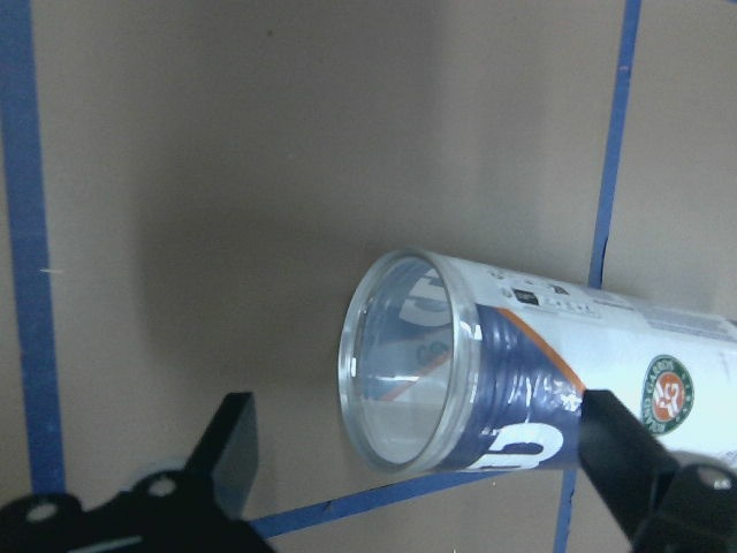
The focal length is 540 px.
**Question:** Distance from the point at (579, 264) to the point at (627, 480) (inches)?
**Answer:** Estimated: 6.5 in.

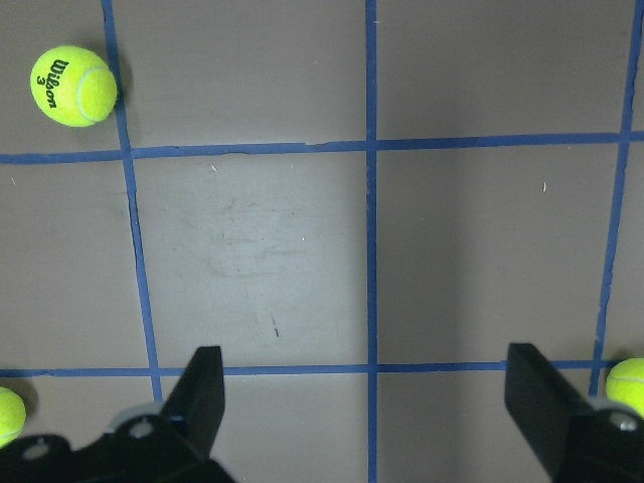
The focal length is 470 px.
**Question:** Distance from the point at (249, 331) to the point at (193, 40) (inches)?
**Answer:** Estimated: 11.5 in.

